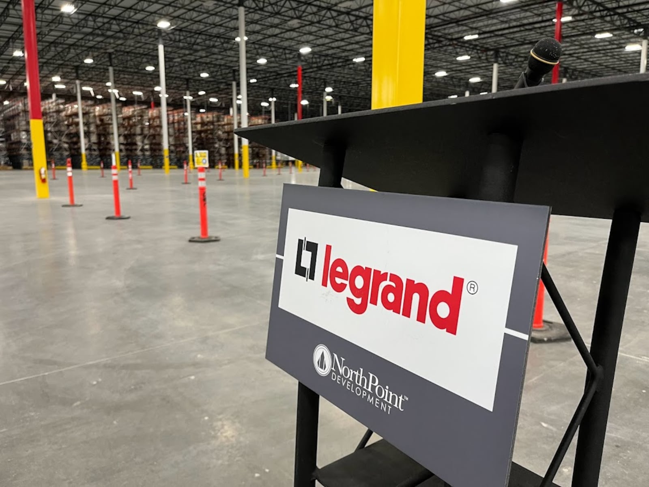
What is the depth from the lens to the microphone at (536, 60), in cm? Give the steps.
Opposite edges: (552, 38), (531, 86)
True size parallel to the image plane ~ 10.4 cm
Size in the image = sqrt((552 - 531)**2 + (86 - 38)**2) = 52 px
Focal length ~ 480 px
Depth = focal length * true size / size in the image = 480 * 10.4 / 52 = 96.0 cm
